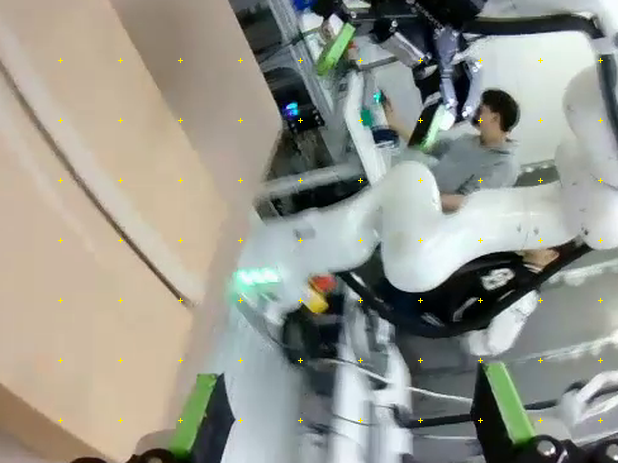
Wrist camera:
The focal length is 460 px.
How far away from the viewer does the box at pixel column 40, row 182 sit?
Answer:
~22.2 cm
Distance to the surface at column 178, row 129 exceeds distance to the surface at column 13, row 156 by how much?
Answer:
~14.9 cm
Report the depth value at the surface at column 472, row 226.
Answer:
~69.5 cm
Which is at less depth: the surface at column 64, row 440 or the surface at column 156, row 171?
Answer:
the surface at column 64, row 440
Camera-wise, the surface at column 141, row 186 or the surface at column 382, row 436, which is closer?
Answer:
the surface at column 141, row 186
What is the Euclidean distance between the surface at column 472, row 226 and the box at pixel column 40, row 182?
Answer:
~62.3 cm
